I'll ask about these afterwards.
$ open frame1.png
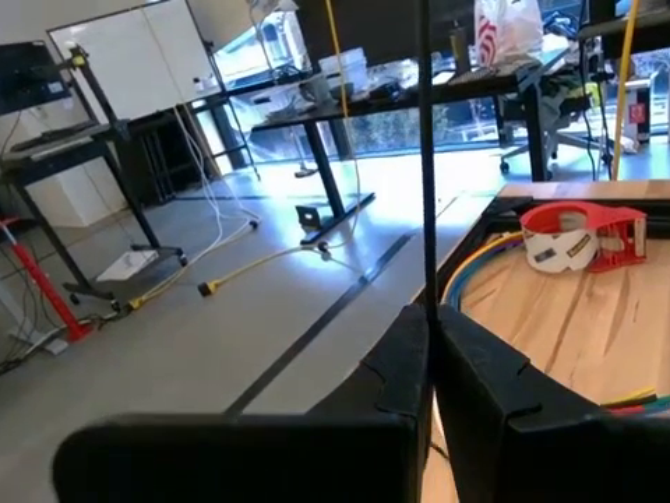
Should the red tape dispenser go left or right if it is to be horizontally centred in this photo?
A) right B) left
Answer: B) left
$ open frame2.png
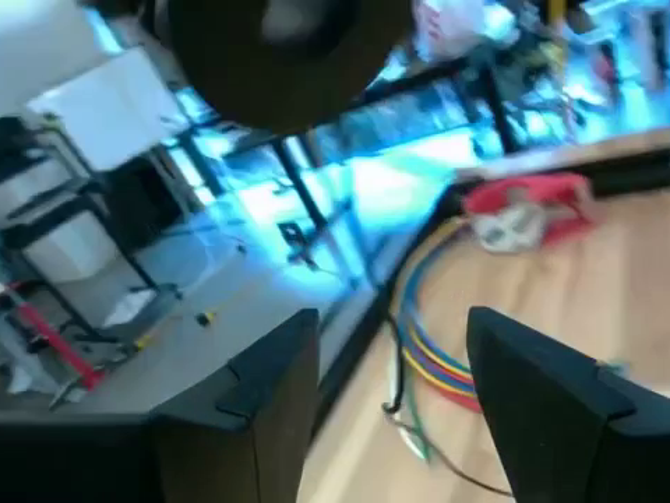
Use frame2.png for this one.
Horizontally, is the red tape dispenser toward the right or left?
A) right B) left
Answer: A) right
